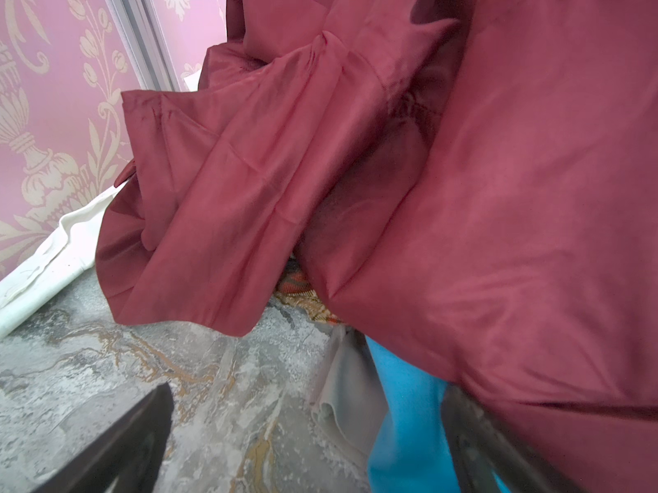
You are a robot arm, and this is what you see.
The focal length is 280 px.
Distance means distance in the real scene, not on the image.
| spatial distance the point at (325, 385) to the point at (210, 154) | 14.0 centimetres. |
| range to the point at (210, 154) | 16.5 centimetres. |
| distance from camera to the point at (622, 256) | 8.0 centimetres. |
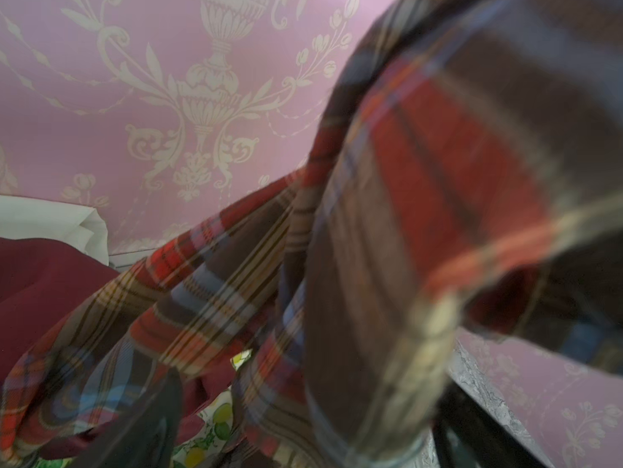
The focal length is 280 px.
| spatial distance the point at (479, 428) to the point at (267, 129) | 42.7 centimetres. |
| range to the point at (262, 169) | 49.4 centimetres. |
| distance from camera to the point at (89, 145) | 31.5 centimetres. |
